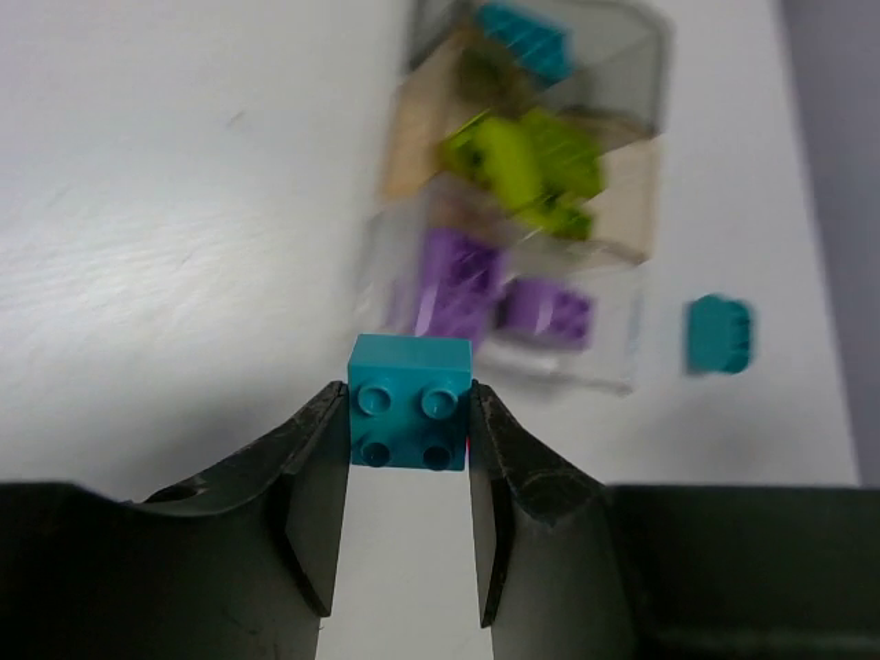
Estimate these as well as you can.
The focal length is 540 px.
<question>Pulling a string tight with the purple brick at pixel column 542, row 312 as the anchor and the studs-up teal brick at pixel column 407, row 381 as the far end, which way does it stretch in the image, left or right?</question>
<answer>left</answer>
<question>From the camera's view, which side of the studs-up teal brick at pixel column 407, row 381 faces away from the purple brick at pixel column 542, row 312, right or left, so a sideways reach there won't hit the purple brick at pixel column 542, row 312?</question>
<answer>left</answer>
